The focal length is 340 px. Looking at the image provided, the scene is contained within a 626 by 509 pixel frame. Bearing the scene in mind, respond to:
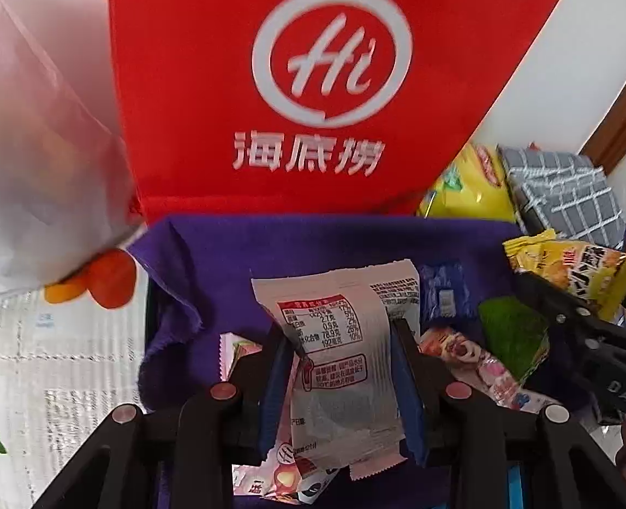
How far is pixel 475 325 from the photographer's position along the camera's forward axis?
0.255 metres

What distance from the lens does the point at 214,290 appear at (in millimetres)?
230

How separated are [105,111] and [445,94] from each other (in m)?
0.264

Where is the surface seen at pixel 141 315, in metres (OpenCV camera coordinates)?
(-0.121, 0.043, 0.213)

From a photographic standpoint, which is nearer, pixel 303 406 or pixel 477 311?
pixel 303 406

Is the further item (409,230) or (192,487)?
(409,230)

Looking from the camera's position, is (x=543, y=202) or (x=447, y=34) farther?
(x=543, y=202)

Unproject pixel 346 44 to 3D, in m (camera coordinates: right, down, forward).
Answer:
(0.015, -0.104, 0.143)

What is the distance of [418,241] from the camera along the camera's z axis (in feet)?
0.908

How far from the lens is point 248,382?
82mm

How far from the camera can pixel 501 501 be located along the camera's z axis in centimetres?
4.0

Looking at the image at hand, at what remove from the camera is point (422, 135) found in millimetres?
202

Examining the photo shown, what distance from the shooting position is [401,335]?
0.336 ft

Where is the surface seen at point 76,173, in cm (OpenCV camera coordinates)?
(-15.2, -4.9, 17.0)

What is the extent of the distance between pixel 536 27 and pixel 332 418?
0.742 feet

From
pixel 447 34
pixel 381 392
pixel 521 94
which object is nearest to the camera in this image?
pixel 381 392

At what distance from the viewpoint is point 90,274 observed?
216 millimetres

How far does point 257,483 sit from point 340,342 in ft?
0.298

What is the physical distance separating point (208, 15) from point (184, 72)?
3.3cm

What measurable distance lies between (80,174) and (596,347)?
0.971 ft

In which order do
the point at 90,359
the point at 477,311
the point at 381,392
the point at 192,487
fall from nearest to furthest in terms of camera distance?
the point at 192,487
the point at 381,392
the point at 90,359
the point at 477,311

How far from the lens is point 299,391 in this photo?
0.339ft

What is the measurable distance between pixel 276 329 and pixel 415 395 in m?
0.049
